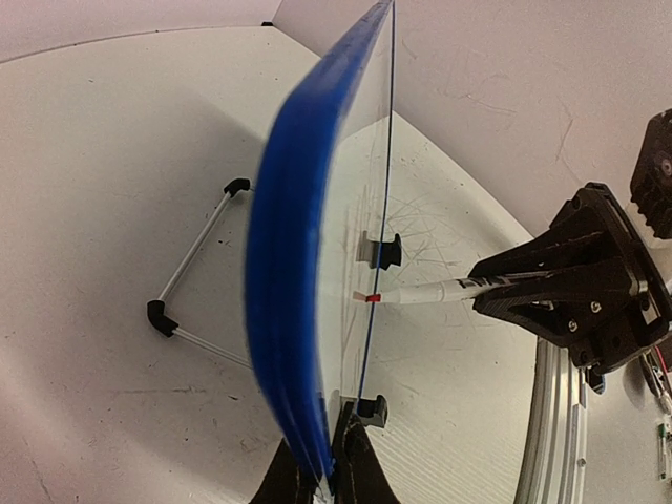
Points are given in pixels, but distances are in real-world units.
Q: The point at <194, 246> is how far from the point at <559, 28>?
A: around 660 mm
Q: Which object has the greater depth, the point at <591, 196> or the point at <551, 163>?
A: the point at <551, 163>
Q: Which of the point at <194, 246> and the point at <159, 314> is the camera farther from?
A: the point at <194, 246>
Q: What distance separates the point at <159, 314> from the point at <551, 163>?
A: around 666 mm
